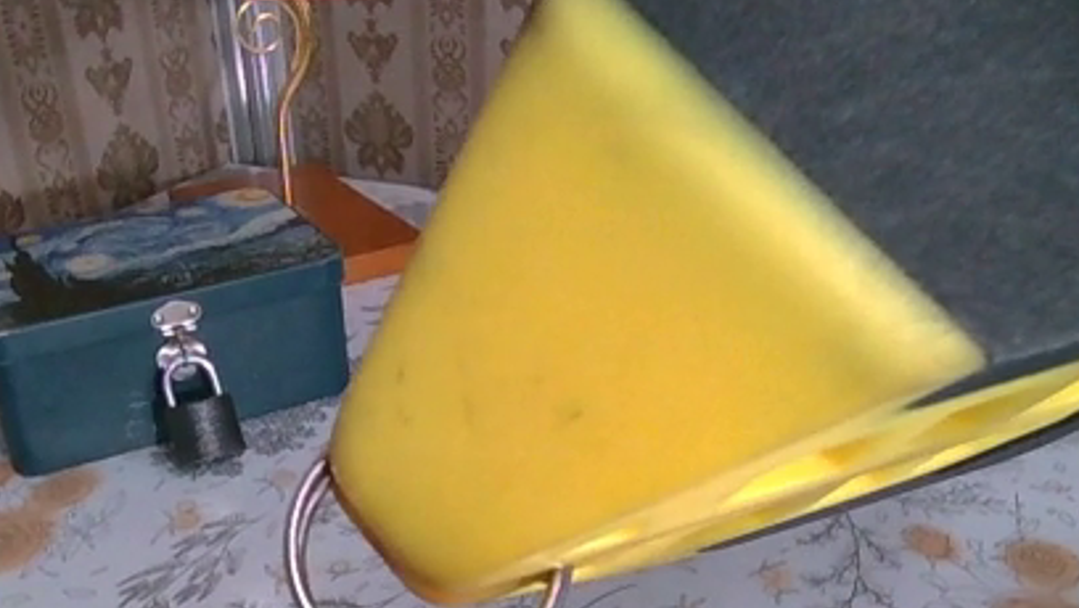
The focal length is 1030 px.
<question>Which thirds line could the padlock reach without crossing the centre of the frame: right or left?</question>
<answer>left</answer>
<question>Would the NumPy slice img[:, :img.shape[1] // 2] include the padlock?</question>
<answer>yes</answer>
